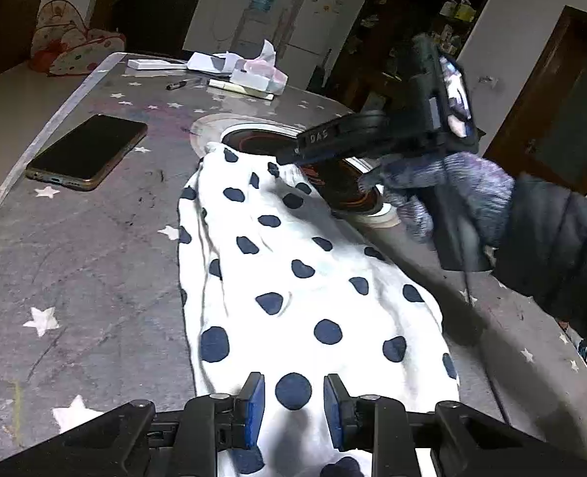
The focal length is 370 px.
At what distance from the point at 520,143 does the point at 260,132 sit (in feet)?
8.063

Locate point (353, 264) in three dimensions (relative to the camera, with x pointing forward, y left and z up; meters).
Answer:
(0.302, -0.050, -0.021)

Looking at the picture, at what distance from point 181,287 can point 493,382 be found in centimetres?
27.4

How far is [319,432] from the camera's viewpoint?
17.2 cm

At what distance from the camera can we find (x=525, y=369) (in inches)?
12.18

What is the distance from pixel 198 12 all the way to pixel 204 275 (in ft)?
15.847

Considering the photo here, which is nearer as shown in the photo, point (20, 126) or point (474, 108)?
point (20, 126)

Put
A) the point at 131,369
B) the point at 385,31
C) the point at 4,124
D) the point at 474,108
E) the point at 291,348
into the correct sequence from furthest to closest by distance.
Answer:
1. the point at 385,31
2. the point at 474,108
3. the point at 4,124
4. the point at 291,348
5. the point at 131,369

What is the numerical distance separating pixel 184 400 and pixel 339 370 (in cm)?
9.3

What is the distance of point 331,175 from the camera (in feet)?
1.708

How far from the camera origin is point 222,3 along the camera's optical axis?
12.785 feet

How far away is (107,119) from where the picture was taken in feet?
1.284

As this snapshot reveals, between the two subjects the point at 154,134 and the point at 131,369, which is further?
the point at 154,134

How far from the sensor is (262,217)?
0.316 meters

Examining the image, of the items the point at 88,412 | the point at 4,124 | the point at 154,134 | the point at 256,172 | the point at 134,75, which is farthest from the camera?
the point at 4,124

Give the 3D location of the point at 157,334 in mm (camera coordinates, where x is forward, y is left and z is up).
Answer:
(195, 79, -54)

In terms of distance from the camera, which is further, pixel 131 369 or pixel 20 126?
pixel 20 126

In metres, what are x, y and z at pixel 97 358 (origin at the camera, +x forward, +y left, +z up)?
(0.166, 0.105, -0.061)

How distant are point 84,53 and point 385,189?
3.358 meters

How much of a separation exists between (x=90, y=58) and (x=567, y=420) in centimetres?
360.4

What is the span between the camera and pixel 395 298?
0.271 meters

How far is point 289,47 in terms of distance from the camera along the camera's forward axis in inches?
161.51

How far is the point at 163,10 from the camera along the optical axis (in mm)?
3684
